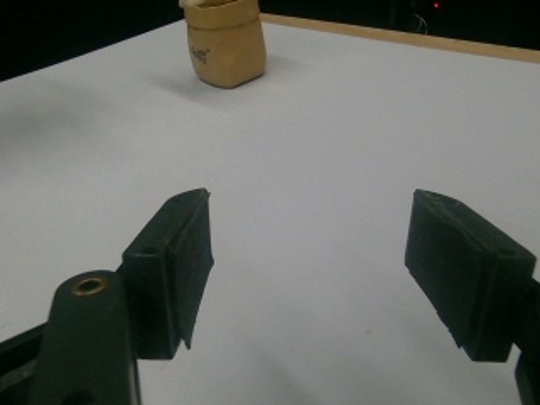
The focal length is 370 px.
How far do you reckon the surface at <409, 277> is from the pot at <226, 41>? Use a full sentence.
Measured point to point, the surface at <409, 277> and the pot at <226, 41> are 0.274 m apart.
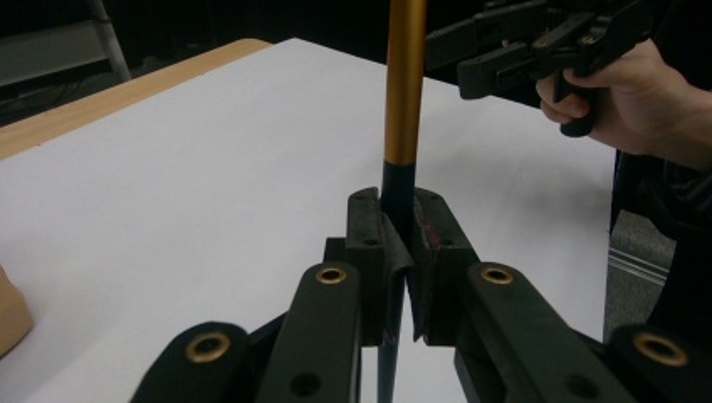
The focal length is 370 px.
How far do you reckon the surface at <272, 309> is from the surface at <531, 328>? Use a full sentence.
Measured point to point, the surface at <272, 309> and the surface at <531, 328> are 0.206 m apart.
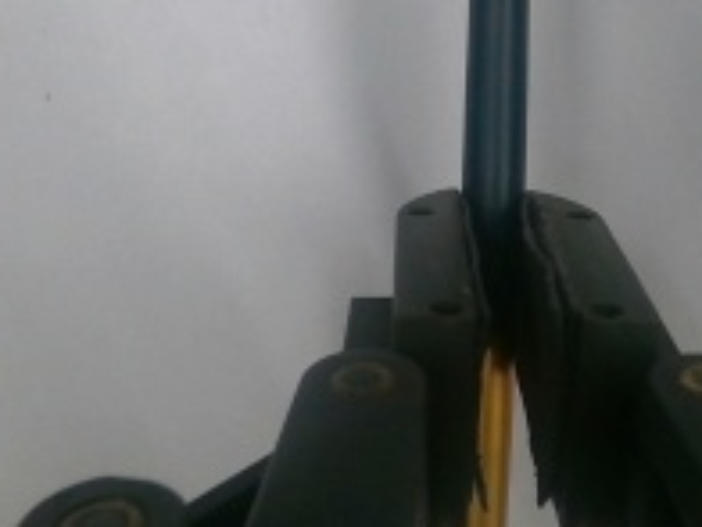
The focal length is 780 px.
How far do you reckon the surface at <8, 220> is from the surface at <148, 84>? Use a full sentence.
Measured point to point, the surface at <8, 220> and the surface at <148, 84> are 0.034 m apart.
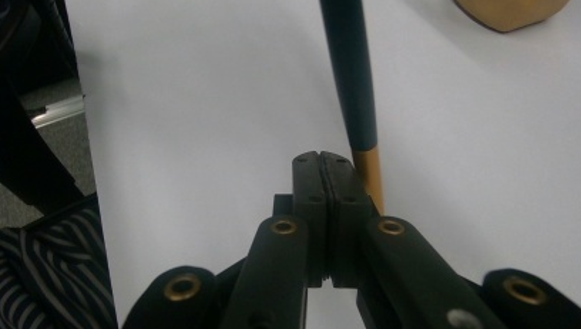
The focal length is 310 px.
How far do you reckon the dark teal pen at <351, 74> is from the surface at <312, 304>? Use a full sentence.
Measured point to point, the dark teal pen at <351, 74> and the surface at <312, 304> are 0.115 m apart.
